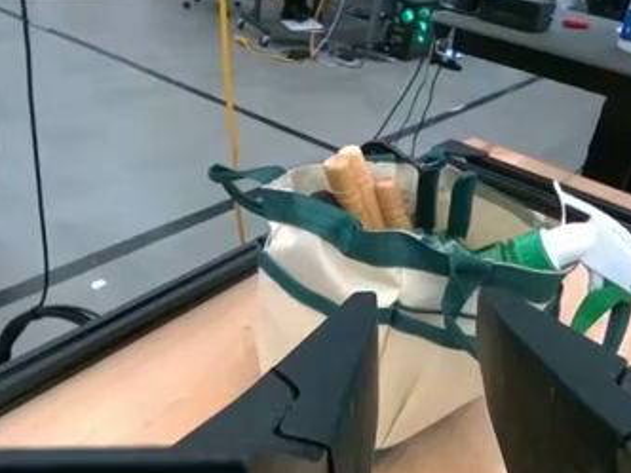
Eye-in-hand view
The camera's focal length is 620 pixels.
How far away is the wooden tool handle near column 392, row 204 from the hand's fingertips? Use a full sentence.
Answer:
From the fingertips, the distance to the wooden tool handle near column 392, row 204 comes to 30.5 cm.
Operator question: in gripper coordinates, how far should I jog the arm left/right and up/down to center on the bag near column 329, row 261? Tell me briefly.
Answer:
Move 3.0 cm to the left and 8.7 cm down.
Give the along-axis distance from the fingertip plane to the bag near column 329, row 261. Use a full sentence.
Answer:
The forward offset of the bag from the gripper's fingertips along the tool axis is 20.4 cm.
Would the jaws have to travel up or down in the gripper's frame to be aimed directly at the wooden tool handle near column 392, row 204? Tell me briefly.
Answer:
You'd move down.
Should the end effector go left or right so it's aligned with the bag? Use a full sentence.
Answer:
In the photo, the bag is found to the left of the gripper.
